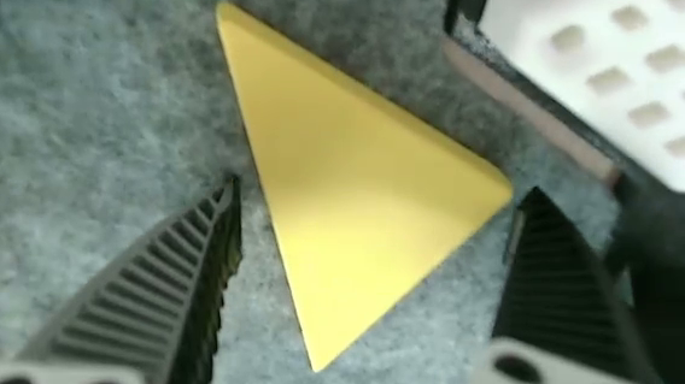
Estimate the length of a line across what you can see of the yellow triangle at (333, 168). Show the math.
Actual span: about 4.0 cm
Edges: (262, 188), (448, 137)
Span in pixels = sqrt((448 - 262)^2 + (188 - 137)^2) = 193 px
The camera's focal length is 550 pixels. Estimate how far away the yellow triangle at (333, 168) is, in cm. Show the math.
Depth = focal length * actual span / span in pixels = 550 * 4.0 / 193 = 11.4 cm
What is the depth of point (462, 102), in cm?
11.3
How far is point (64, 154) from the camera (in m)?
0.118
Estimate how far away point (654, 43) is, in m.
0.084
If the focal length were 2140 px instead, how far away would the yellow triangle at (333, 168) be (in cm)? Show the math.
Depth = focal length * actual span / span in pixels = 2140 * 4.0 / 193 = 44.4 cm
